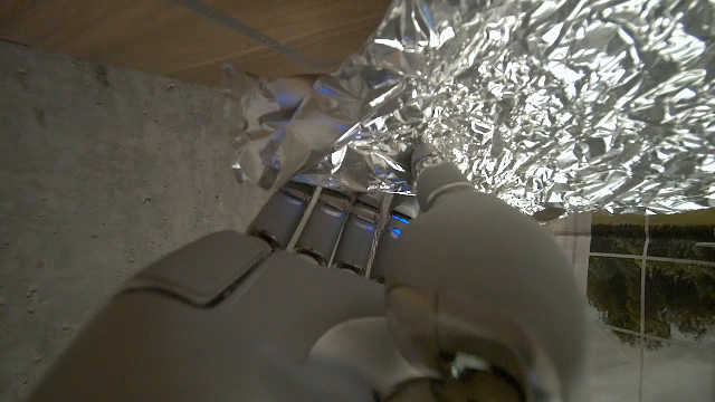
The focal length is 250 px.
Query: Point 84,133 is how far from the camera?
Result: 0.304 m
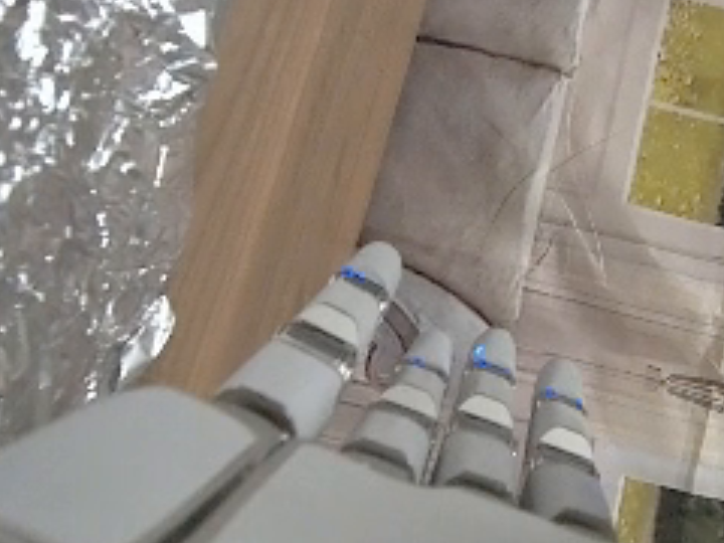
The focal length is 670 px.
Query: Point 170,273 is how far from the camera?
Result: 0.267 m
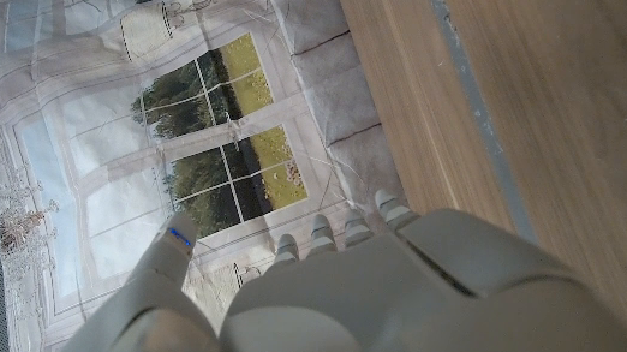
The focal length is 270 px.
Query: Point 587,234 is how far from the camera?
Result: 0.186 m
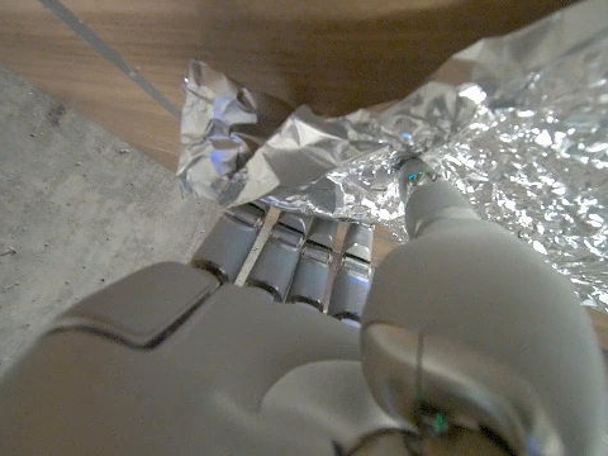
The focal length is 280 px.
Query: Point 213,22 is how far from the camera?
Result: 0.114 m
